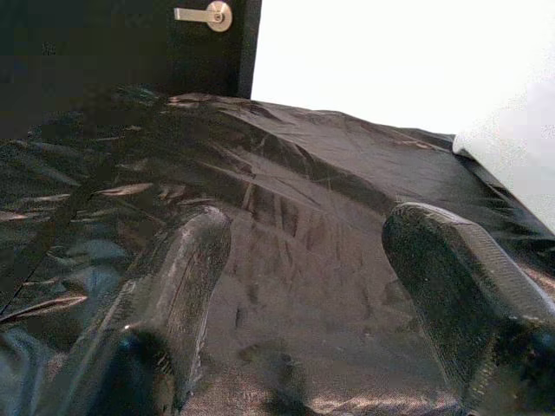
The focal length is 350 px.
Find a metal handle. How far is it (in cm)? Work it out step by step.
Position in the image: (217, 16)
Opposite edges: (174, 16), (231, 16)
Apparent size = 231 - 174 = 57 px
Real size ≈ 11.8 cm
Distance = focal length · real size / apparent size = 350 · 11.8 / 57 = 72.5 cm
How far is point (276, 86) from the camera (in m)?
0.741
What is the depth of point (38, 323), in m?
0.184
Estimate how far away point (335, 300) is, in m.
0.243
